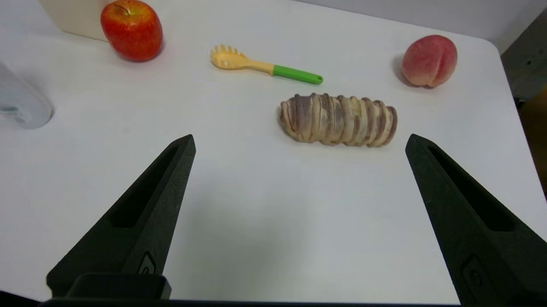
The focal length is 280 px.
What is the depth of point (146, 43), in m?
0.392
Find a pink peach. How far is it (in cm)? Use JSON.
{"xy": [429, 60], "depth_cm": 38.3}
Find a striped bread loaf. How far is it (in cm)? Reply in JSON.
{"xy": [338, 120], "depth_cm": 33.8}
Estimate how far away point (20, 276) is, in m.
0.264
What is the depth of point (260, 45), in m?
0.457
